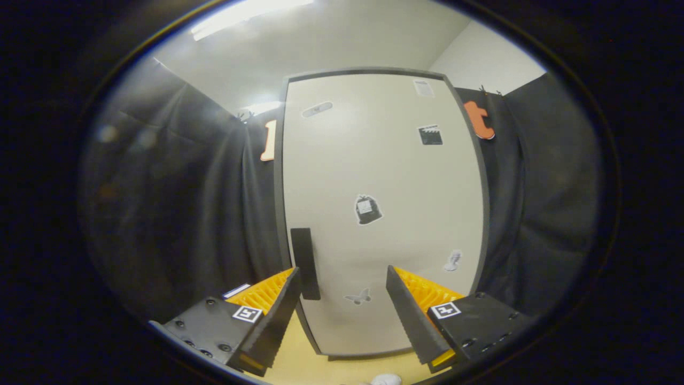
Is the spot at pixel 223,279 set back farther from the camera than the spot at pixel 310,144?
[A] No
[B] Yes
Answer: [B]
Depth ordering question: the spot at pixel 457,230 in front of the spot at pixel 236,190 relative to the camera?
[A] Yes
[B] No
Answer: [A]
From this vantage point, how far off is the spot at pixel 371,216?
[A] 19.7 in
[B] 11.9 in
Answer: [B]
